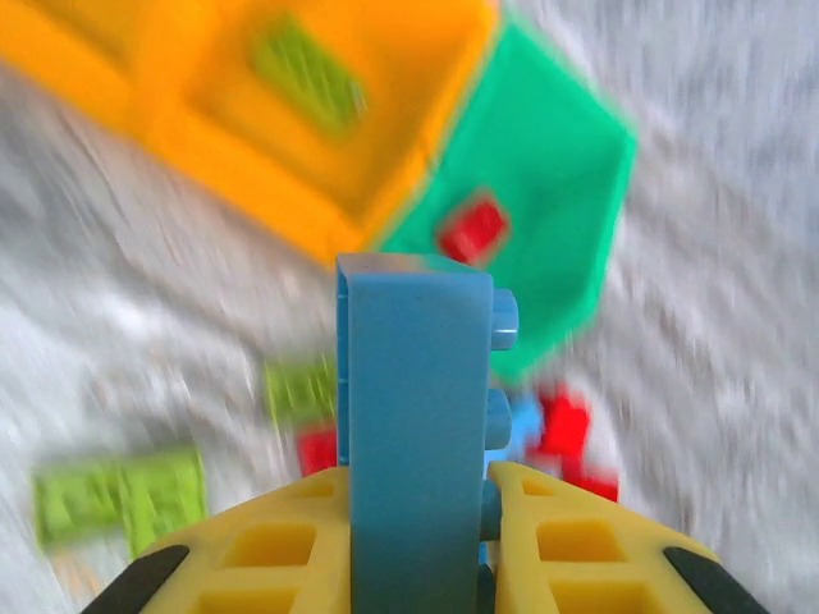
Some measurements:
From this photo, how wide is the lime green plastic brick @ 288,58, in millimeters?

It measures about 37mm.

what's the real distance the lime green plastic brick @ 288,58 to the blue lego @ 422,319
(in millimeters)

Best guess: 274mm.

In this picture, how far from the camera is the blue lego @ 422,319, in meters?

Roughly 0.060m from the viewpoint.

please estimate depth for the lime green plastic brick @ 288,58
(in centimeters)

It's 28.3cm away.

